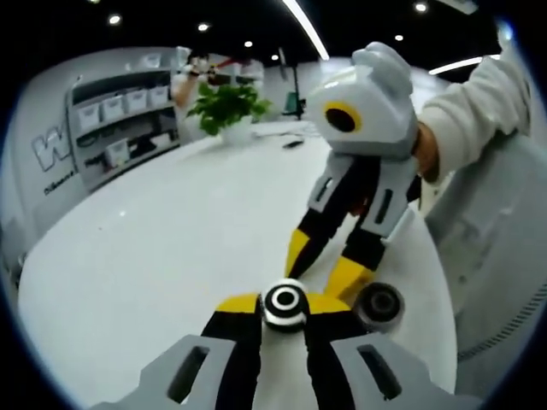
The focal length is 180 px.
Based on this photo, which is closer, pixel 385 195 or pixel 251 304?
pixel 251 304

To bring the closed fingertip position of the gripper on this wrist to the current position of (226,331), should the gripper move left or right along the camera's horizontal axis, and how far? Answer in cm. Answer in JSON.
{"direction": "left", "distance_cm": 2.6}

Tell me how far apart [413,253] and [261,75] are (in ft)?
16.062

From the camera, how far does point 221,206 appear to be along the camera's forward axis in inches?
11.48

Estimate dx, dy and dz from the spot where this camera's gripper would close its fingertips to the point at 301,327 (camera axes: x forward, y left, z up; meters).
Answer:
(0.002, -0.014, -0.032)

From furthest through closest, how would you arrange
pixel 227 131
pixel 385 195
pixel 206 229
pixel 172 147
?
pixel 172 147 > pixel 227 131 > pixel 206 229 > pixel 385 195

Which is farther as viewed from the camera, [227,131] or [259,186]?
[227,131]

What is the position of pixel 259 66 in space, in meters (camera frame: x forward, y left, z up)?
(3.510, 0.487, 3.602)

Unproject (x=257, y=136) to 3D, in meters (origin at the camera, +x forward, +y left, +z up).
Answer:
(0.903, 0.111, 0.387)

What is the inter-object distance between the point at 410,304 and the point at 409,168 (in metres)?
0.117

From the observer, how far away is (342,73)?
10.4 centimetres

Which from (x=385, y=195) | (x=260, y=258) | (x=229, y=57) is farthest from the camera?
(x=229, y=57)

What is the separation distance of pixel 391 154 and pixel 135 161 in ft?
7.524

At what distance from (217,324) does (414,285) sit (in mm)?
173

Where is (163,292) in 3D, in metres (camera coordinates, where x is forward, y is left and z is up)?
(0.147, 0.119, -0.086)

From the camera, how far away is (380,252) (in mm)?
109

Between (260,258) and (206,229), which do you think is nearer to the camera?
(260,258)

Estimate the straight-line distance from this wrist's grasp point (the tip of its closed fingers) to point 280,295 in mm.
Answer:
13

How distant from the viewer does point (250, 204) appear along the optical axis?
28.8 cm

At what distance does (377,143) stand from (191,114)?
73.7 cm

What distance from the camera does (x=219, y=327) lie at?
6.6cm

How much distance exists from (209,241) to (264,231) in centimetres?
7.1

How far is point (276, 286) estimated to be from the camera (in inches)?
5.26

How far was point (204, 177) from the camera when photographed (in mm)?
427

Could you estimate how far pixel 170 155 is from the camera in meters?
0.824

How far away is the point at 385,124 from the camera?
91 mm

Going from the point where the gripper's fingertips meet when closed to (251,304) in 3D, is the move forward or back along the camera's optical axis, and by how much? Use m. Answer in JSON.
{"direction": "back", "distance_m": 0.025}
